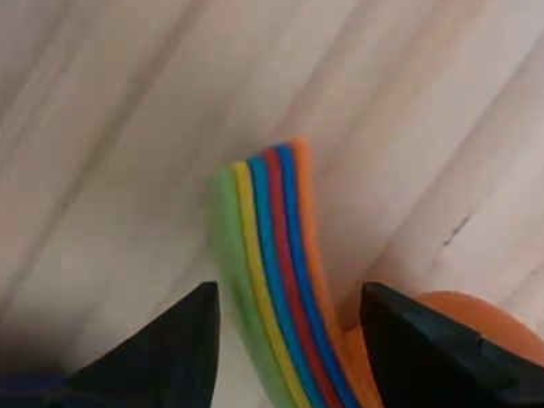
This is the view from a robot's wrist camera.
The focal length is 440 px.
- Is pixel <539, 138> less than 10 in away from where the picture was taken? Answer in JSON.
- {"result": true}
- Depth reading at pixel <52, 29> (inches)? A rough figure will do. Answer in JSON.
- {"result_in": 4}
- What's the length of the vector from pixel <356, 272> to pixel <539, 138> (inches)? A rough figure will do. Answer in JSON.
- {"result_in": 3}
